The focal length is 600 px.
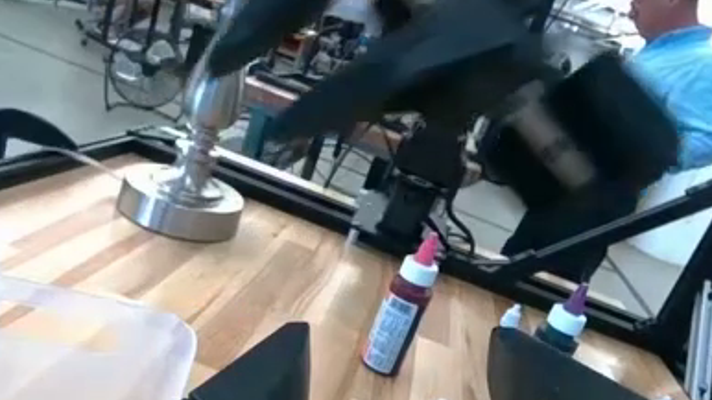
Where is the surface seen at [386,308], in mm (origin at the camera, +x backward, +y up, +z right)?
(-472, -87, 24)

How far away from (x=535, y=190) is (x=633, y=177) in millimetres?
33

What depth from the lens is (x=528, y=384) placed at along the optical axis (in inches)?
3.37

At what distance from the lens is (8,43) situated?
15.792 ft

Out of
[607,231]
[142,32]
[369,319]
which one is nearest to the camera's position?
[369,319]

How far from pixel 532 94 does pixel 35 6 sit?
6436mm

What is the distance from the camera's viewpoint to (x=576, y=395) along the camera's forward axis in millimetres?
76

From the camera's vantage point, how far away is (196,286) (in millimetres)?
513

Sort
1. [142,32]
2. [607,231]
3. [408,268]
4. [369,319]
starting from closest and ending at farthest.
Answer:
[408,268]
[369,319]
[607,231]
[142,32]

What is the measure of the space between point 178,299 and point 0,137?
314 millimetres

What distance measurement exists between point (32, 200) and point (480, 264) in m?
0.53

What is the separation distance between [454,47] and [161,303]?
1.185ft

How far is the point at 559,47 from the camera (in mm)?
197

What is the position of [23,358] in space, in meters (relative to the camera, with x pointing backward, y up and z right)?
(-0.352, -0.096, -0.201)

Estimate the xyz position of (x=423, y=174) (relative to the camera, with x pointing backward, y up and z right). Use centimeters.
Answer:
(-73.6, 3.0, 8.2)

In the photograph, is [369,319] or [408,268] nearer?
[408,268]

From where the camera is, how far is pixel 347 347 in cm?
50.6

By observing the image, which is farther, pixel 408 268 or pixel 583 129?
pixel 408 268

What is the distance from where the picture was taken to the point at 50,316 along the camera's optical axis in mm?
401

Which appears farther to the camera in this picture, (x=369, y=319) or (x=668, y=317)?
(x=668, y=317)

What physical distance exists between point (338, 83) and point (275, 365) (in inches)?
4.35

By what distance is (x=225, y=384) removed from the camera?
0.257 ft

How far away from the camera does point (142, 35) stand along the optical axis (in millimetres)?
4883
